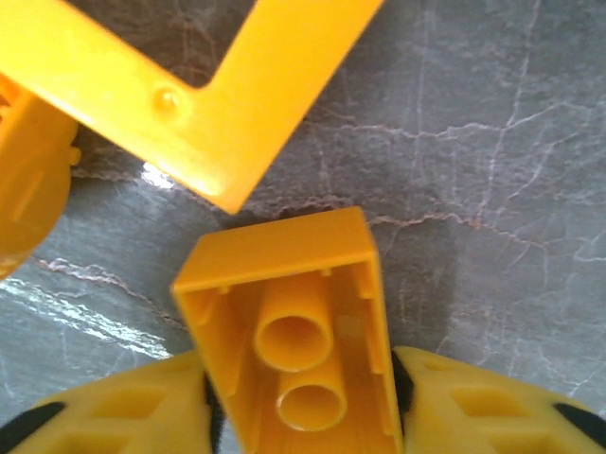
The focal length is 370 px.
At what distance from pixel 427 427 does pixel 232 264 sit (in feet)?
0.156

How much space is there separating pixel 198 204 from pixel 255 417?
0.157 feet

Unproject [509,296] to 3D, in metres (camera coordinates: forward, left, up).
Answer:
(0.086, -0.047, -0.017)

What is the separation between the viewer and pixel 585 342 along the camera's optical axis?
91mm

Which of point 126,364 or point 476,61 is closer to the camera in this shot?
point 476,61

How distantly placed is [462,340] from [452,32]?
69mm

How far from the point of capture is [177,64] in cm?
6.5

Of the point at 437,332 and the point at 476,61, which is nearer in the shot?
the point at 476,61

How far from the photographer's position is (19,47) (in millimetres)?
36

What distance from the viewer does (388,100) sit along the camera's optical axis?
0.068 metres

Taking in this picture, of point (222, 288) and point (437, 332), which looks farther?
point (437, 332)

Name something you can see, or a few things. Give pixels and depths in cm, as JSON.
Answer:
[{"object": "counter", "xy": [492, 142], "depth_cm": 7.1}, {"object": "orange brick", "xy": [294, 359], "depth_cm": 6.6}]

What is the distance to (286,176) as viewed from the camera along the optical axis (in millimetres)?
74

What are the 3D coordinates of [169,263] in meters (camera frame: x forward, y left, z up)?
(0.082, 0.030, -0.009)

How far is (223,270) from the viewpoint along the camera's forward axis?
6.1cm

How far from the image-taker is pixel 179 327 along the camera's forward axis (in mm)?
89

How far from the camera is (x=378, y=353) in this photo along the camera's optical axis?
2.66 inches

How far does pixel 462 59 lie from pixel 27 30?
63mm
